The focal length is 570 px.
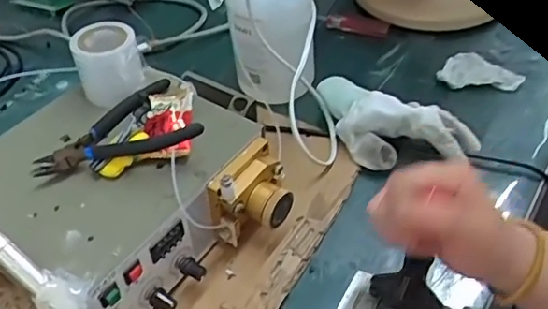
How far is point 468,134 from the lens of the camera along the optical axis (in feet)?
1.61

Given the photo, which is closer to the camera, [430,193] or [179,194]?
[430,193]

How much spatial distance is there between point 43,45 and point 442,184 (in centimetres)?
54.6

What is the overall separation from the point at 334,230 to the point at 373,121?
10.3 centimetres

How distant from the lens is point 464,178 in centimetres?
33.0

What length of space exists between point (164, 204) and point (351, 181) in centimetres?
18.0

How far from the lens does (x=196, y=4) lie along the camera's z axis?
2.351 ft

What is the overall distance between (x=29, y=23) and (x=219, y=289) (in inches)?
20.55

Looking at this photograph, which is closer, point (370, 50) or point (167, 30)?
point (370, 50)

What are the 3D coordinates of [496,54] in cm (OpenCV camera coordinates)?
(24.0, -10.7, 61.1)

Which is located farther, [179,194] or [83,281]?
[179,194]

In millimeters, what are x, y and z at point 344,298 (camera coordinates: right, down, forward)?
(52, 105, 414)

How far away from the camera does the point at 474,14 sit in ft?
2.15

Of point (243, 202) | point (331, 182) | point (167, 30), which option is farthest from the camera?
point (167, 30)

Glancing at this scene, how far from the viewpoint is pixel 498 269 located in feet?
1.11

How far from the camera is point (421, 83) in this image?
607mm

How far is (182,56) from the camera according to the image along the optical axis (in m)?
0.67

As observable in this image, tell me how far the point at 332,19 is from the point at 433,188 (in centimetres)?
39.7

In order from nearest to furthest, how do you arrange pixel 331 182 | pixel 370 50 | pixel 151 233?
pixel 151 233 < pixel 331 182 < pixel 370 50

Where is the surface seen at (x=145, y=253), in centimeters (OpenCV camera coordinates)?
(-8.7, 6.6, 38.2)

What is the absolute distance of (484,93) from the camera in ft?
1.89

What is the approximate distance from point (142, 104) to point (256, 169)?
0.10 m

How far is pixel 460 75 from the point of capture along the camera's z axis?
1.926 ft
